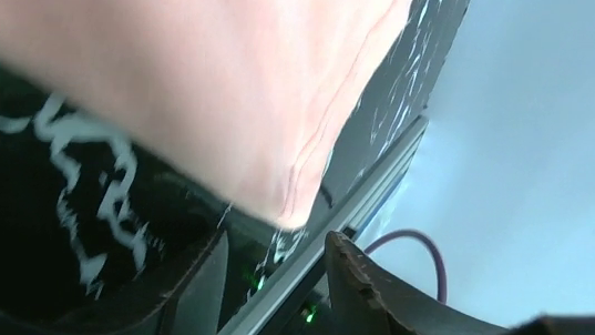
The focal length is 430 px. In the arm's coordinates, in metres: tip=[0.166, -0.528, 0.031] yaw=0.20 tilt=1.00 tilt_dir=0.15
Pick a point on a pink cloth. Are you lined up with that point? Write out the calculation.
Pink cloth: pixel (227, 38)
Going straight down, the gripper lands at: (229, 217)
Gap right in the picture ~ 0.003 m
Gap up in the picture ~ 0.073 m
Picture right, in the arm's axes = (cos(yaw), sin(yaw)) = (cos(0.20), sin(0.20)) = (0.980, 0.199)
Picture up, in the arm's axes = (-sin(yaw), cos(yaw)) = (-0.199, 0.980)
Move = gap right * picture right + gap up * picture up = 0.003 * (0.980, 0.199) + 0.073 * (-0.199, 0.980) = (-0.012, 0.072) m
New position = tip + move = (0.166, -0.528) + (-0.012, 0.072) = (0.154, -0.456) m
Length of the move = sqrt((-0.012)**2 + 0.072**2) = 0.073 m
Lined up (within 0.02 m)? 0.073 >= 0.02, so no
